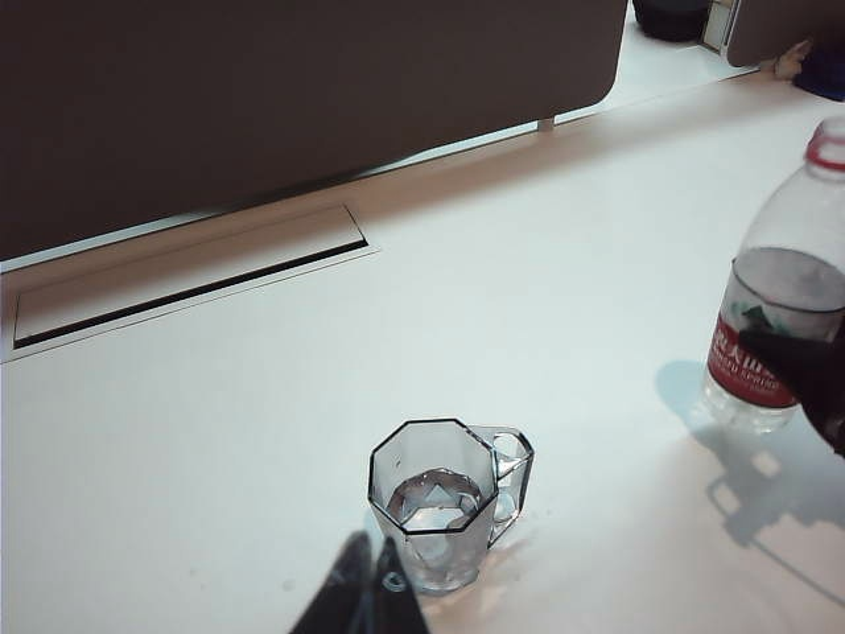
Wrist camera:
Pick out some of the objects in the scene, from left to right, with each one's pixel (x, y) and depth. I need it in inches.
dark desk divider panel: [115, 114], 23.9 in
clear glass mug: [445, 490], 17.2 in

